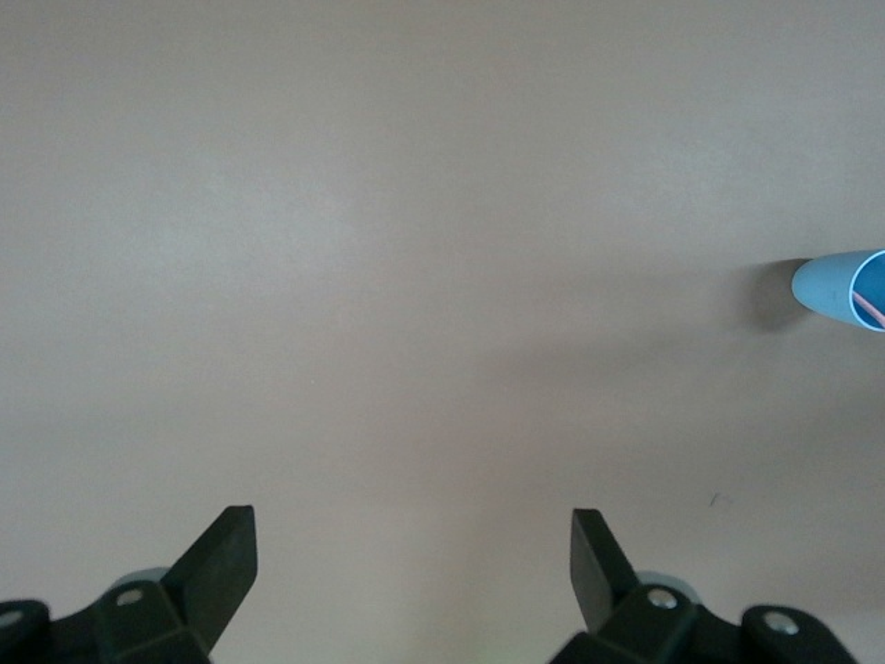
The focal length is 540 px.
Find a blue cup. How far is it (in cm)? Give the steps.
Pixel: (837, 287)
Opposite edges: (837, 253), (837, 320)
Span in pixels = 320 - 253 = 67 px
Real span: about 6.9 cm
Distance = focal length * real span / span in pixels = 540 * 6.9 / 67 = 55.6 cm
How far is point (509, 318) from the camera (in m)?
0.601
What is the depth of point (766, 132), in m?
0.570
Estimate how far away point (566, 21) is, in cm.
54.7
